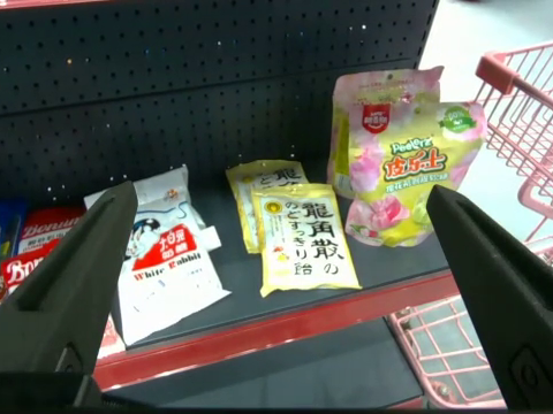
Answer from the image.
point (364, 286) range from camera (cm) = 51.2
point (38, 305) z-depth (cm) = 7.8
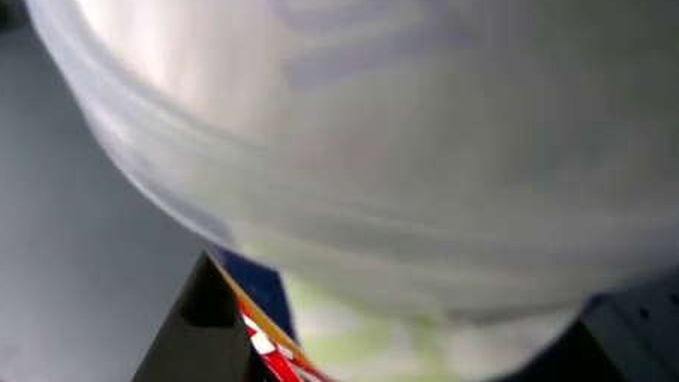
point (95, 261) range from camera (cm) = 24.5
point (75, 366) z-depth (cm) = 21.7
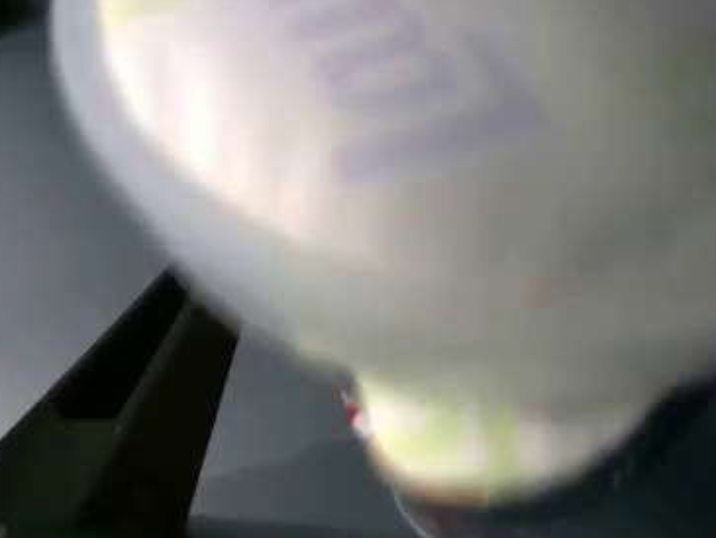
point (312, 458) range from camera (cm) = 23.2
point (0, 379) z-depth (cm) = 26.0
